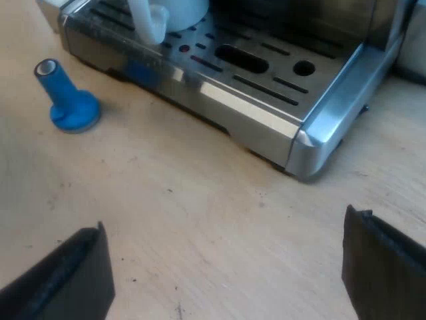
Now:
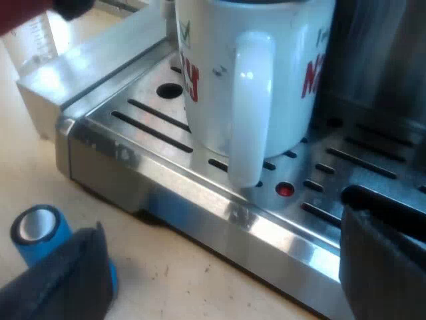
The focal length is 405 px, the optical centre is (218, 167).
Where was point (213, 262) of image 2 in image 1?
[155, 99]
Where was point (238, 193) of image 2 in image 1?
[157, 51]
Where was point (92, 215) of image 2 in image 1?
[87, 77]
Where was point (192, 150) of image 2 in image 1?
[134, 29]
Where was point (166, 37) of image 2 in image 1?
out of view
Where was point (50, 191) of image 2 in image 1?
[61, 63]
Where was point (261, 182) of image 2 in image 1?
[169, 44]
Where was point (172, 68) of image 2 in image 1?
out of view
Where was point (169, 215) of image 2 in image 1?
[124, 69]
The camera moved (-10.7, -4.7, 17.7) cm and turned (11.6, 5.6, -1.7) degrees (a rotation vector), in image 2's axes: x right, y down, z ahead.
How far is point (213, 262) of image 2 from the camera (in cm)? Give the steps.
Same point in image 1: (155, 99)
Lens distortion: small
Corrected for the turn = (155, 99) rotated by (-11.6, -5.6, 1.7) degrees = (116, 179)
Parallax in x = 116 - 213 = -97 px
Pixels from centre = 116 - 218 = -102 px
Depth = (focal length · move right - pixels from centre · move ahead) / parallax = (405 · (-10.7) - (-102) · 17.7) / (-97) = (-4333.5 - (-1805.4)) / (-97) = -2528.1 / (-97) = 26.1 cm
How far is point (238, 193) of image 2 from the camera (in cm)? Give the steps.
Same point in image 1: (157, 51)
Lens distortion: small
Corrected for the turn = (157, 51) rotated by (-11.6, -5.6, 1.7) degrees = (121, 132)
Parallax in x = 121 - 238 = -117 px
Pixels from centre = 121 - 218 = -97 px
Depth = (focal length · move right - pixels from centre · move ahead) / parallax = (405 · (-10.7) - (-97) · 17.7) / (-117) = (-4333.5 - (-1716.9)) / (-117) = -2616.6 / (-117) = 22.4 cm
